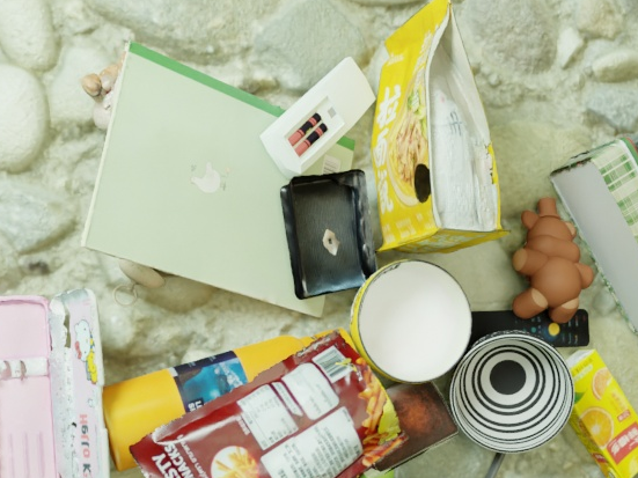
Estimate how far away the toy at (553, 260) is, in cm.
108.9
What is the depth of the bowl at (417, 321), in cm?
102.5
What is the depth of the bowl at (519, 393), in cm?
105.4
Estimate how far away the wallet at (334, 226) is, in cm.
100.7
